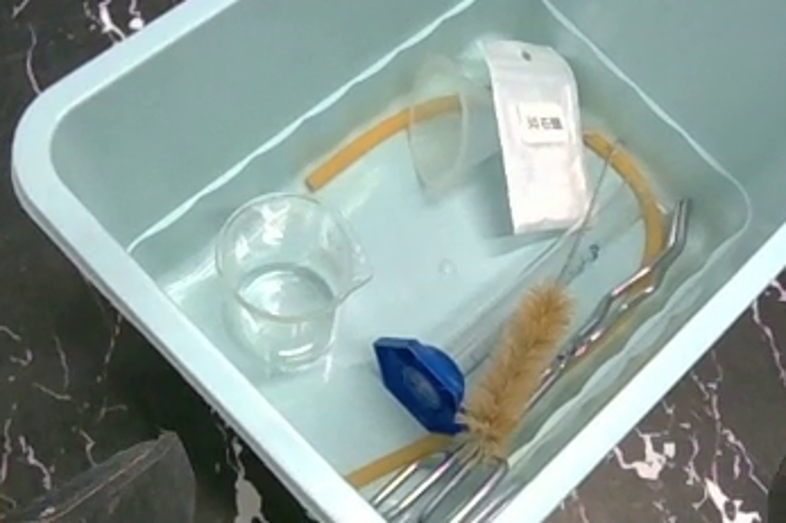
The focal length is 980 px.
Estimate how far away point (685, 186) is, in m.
0.509
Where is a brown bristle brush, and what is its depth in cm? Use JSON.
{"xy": [542, 320], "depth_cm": 43.7}
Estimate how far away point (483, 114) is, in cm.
47.5
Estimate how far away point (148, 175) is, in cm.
38.3
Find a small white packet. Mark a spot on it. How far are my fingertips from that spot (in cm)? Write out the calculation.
Where the fingertips would meet: pixel (472, 463), depth ≈ 14.9 cm
Small white packet: pixel (535, 89), depth ≈ 48.3 cm
Forward = object depth - fingertip depth = 48.3 - 14.9 = 33.4 cm
Right of the fingertips ≈ 2.6 cm
Down from the fingertips ≈ -14.5 cm
Distance = √(forward² + right² + down²) = √(33.4² + 2.6² + (-14.5)²) = 36.5 cm
